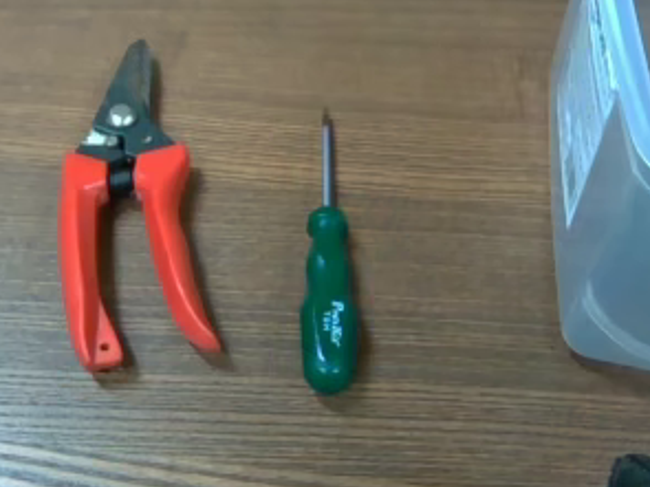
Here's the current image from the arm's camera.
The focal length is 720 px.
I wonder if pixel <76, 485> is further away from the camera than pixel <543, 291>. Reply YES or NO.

NO

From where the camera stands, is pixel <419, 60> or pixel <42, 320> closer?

pixel <42, 320>

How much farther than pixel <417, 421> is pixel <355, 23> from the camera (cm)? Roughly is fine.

approximately 14 cm

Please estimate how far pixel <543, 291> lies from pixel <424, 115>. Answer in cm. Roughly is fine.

approximately 10 cm

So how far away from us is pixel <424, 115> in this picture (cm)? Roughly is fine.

approximately 33 cm

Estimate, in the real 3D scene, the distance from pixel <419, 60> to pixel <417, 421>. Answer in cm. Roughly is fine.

approximately 19 cm

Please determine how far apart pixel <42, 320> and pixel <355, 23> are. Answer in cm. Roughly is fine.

approximately 22 cm

